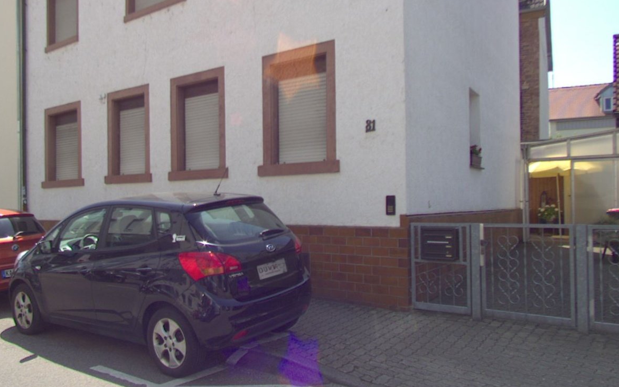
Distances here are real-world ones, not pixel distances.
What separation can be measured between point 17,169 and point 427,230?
418 inches

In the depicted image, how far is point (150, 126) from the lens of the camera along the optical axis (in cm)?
971

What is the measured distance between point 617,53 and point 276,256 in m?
12.2

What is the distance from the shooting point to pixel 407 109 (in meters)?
7.08

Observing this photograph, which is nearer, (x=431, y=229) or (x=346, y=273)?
(x=431, y=229)

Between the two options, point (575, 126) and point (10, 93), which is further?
point (575, 126)

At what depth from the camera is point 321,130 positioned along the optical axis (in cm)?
791

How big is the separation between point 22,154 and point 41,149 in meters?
0.71

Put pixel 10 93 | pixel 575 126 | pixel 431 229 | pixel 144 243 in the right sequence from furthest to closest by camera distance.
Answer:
pixel 575 126 → pixel 10 93 → pixel 431 229 → pixel 144 243

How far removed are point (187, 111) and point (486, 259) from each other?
18.4 feet

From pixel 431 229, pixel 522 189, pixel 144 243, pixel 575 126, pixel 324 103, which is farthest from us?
pixel 575 126

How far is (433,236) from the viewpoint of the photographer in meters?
6.80

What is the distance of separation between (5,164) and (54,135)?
2.45m

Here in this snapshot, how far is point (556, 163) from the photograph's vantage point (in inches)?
609

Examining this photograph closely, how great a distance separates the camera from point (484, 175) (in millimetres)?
11195

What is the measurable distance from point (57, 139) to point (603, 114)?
42725mm

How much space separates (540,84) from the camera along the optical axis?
21.1 metres

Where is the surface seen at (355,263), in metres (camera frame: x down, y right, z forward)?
(0.93, 0.61, 7.34)

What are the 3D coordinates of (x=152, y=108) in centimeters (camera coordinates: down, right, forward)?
(-158, -297, 967)

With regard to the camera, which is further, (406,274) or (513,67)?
(513,67)

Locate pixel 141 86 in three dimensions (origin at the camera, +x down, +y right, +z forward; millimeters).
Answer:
(-2007, -3234, 9840)

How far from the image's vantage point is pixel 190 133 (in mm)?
9400

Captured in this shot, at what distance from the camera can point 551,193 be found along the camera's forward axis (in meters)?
18.1
